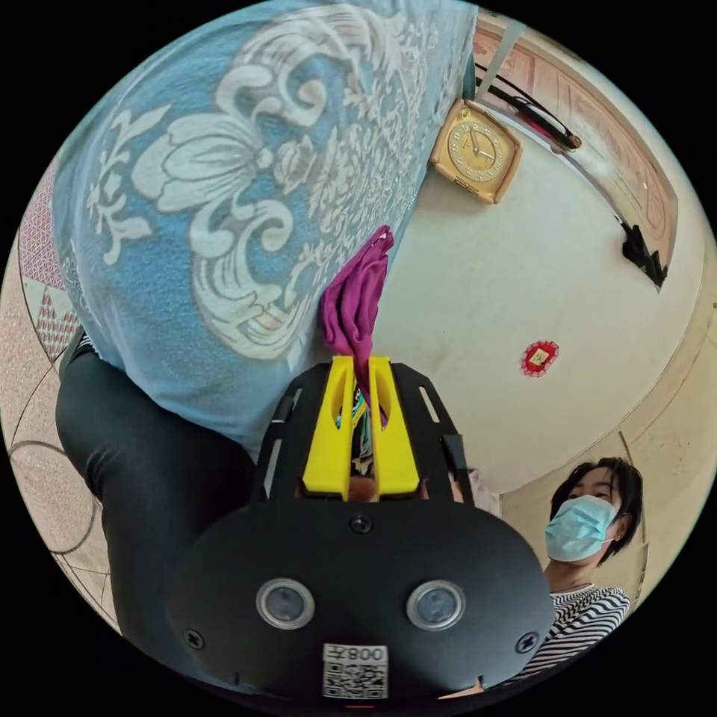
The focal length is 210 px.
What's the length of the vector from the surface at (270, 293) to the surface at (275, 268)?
1.5 centimetres
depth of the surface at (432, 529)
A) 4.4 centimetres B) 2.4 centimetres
A
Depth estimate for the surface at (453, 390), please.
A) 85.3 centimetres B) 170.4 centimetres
B
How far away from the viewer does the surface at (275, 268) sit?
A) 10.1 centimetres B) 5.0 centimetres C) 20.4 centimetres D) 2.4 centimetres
A
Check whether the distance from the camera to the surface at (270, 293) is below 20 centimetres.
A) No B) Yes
B
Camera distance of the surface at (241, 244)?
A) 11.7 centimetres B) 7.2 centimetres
B
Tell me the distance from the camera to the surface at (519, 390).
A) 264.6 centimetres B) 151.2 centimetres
B
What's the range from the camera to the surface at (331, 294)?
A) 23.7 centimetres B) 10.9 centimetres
A
